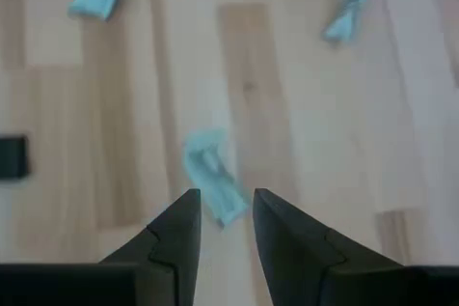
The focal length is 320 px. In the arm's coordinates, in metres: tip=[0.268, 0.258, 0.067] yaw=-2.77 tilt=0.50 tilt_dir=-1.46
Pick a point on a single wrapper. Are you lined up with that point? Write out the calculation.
Single wrapper: at (211, 176)
Going straight down, the gripper lands at: (195, 194)
Offset right in the image ≈ 0.008 m
Offset up in the image ≈ 0.011 m
Image right, in the arm's axes = (cos(yaw), sin(yaw)) = (cos(-2.77), sin(-2.77)) = (-0.932, -0.363)
Image up, in the arm's axes = (-sin(yaw), cos(yaw)) = (0.363, -0.932)
Move = offset right * image right + offset up * image up = 0.008 * (-0.932, -0.363) + 0.011 * (0.363, -0.932) = (-0.003, -0.013) m
Goal = tip + move = (0.268, 0.258) + (-0.003, -0.013) = (0.265, 0.245) m
Distance to move = sqrt((-0.003)^2 + (-0.013)^2) = 0.013 m
Lined up (within 0.02 m)? 0.013 < 0.02, so yes
